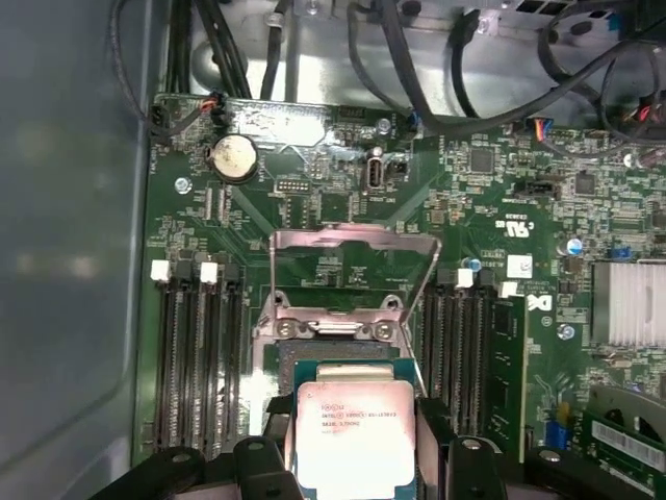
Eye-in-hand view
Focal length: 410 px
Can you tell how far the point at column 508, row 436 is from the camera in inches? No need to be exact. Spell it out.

seven inches

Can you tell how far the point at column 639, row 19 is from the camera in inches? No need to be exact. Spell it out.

six inches

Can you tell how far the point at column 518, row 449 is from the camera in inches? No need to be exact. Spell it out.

seven inches

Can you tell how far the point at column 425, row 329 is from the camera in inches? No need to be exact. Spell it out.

eight inches

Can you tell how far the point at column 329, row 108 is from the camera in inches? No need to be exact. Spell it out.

eight inches

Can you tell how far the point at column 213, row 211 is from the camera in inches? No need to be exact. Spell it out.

eight inches

